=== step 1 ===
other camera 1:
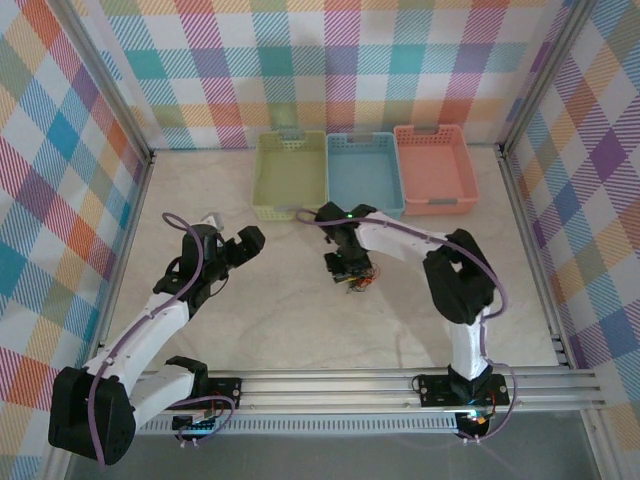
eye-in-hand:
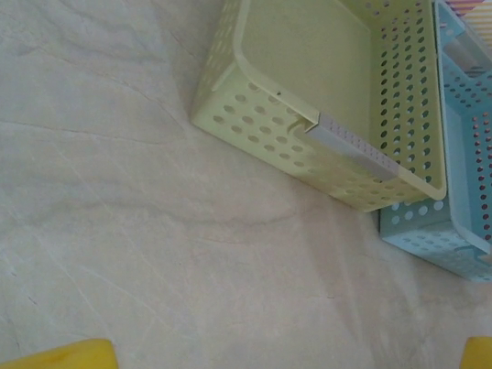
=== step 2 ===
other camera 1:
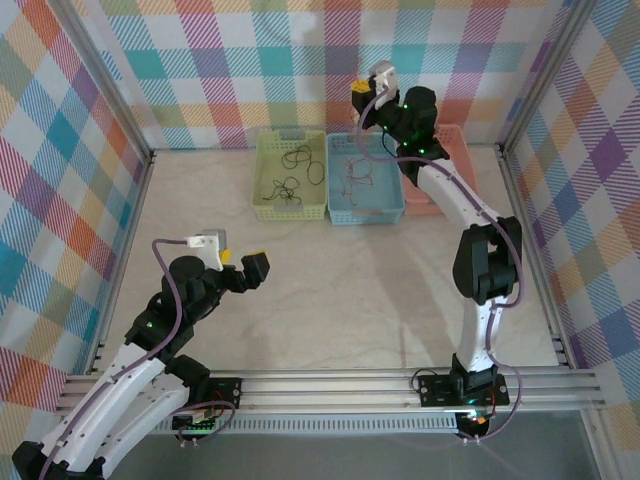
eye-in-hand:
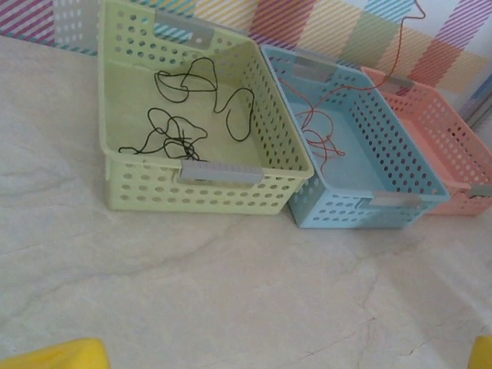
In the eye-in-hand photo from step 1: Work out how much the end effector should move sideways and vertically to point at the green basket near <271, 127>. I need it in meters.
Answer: 0.010 m to the left; 0.022 m up
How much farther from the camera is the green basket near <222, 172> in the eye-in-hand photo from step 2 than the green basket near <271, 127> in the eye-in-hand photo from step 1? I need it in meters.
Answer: 0.087 m
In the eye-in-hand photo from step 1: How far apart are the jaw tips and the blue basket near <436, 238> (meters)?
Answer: 0.274 m
